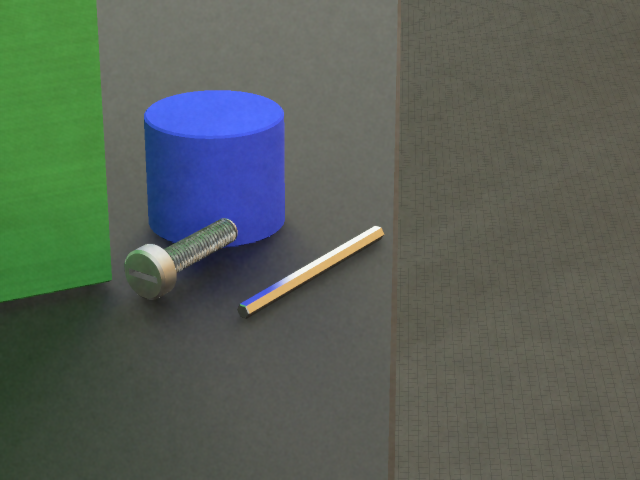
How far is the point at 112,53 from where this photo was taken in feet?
2.76

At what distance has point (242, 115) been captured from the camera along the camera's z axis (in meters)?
0.62

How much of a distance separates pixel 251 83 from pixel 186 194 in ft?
0.65

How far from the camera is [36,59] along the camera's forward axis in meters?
0.54

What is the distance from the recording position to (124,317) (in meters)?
0.56

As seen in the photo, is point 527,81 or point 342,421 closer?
point 342,421

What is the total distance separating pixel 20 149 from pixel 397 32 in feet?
1.20

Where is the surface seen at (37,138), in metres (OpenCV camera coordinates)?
(-0.096, -0.035, 0.552)

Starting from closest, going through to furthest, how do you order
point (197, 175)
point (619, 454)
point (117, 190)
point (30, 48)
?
point (30, 48) < point (197, 175) < point (117, 190) < point (619, 454)

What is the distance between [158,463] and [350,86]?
352 millimetres

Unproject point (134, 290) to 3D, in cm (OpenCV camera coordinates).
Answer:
(-6.6, 1.8, 57.8)

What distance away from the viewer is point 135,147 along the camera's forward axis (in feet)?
2.35

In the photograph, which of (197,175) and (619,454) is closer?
(197,175)

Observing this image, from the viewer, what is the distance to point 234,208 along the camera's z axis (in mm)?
611

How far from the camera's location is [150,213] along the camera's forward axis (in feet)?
2.06

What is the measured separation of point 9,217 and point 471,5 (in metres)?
3.45

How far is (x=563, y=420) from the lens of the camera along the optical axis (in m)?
2.12
